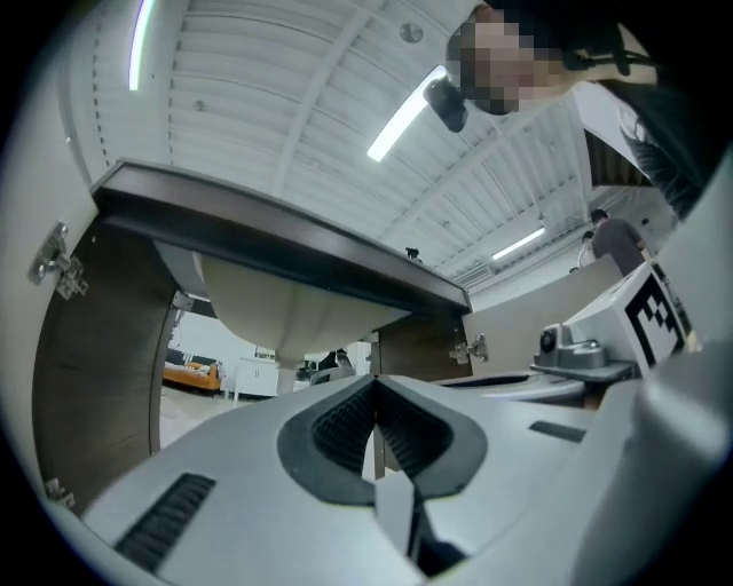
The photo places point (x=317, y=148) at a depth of 1.70 m.
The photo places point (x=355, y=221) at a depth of 2.80 m.
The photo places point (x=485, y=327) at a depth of 0.35 m.
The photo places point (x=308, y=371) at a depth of 3.69 m.
